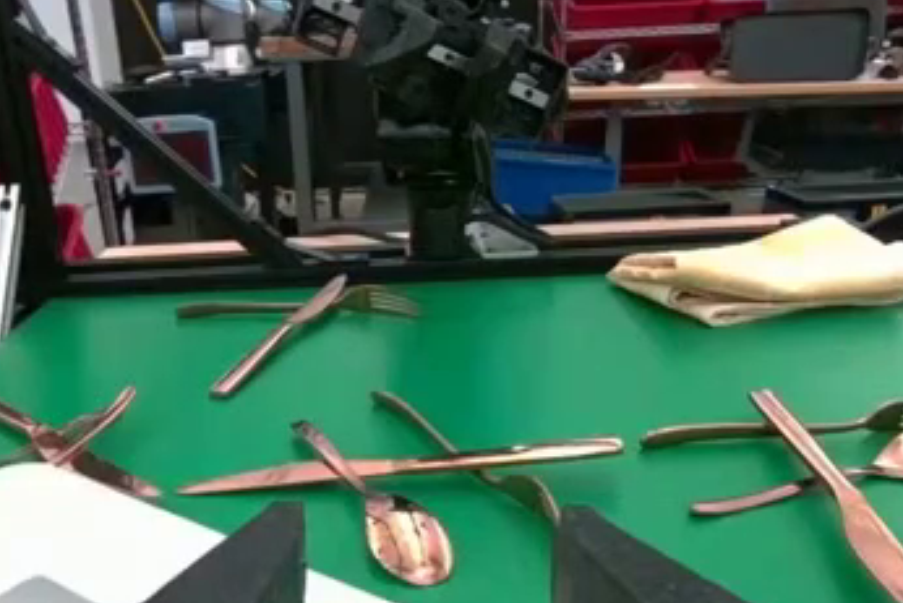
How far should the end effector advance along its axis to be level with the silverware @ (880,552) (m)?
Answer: ~0.202 meters
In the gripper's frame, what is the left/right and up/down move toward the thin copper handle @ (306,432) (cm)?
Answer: left: 3.4 centimeters / down: 13.3 centimeters
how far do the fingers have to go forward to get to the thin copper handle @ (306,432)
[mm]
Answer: ~334 millimeters
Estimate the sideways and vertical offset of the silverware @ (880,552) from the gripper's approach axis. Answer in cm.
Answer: right: 20.7 centimeters / down: 12.9 centimeters
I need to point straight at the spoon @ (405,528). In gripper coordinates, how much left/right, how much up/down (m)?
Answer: right: 0.015 meters / down: 0.140 meters
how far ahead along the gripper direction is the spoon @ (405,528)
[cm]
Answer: ~24.2 centimeters
